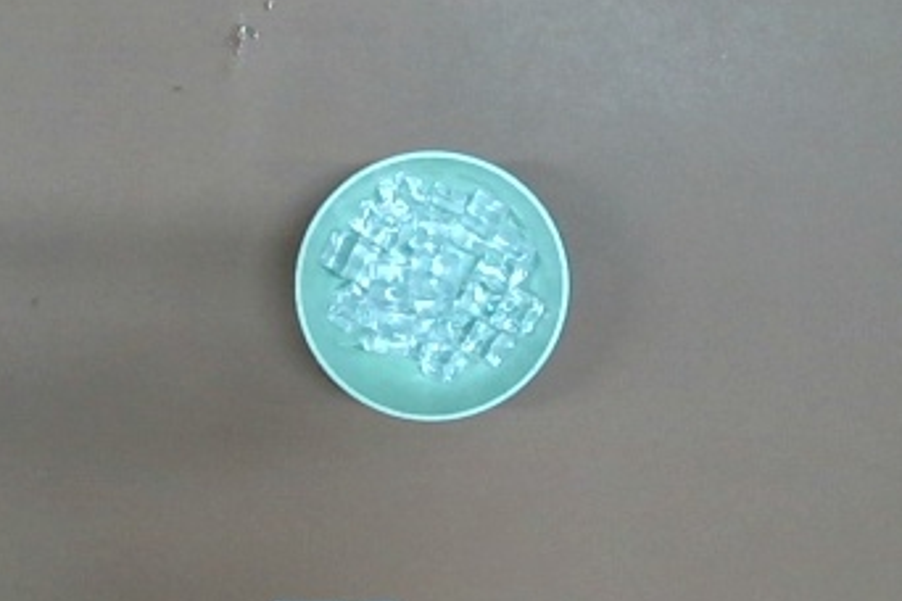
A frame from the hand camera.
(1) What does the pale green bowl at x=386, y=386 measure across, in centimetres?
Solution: 13.5 cm
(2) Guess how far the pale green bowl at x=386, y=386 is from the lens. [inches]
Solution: 20.7 in
